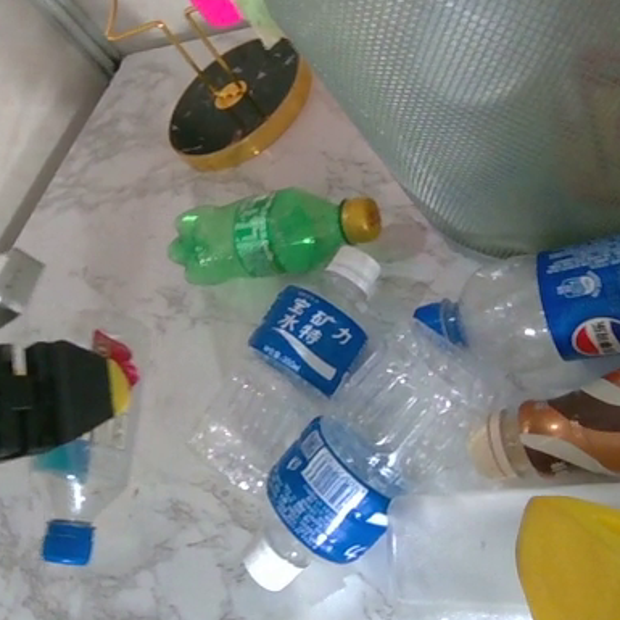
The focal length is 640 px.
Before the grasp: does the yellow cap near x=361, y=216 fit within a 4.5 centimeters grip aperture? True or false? true
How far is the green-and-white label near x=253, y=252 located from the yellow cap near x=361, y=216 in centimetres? Straight line: 7.4 centimeters.
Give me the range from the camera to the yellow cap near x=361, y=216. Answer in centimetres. 41.2 centimeters or so.
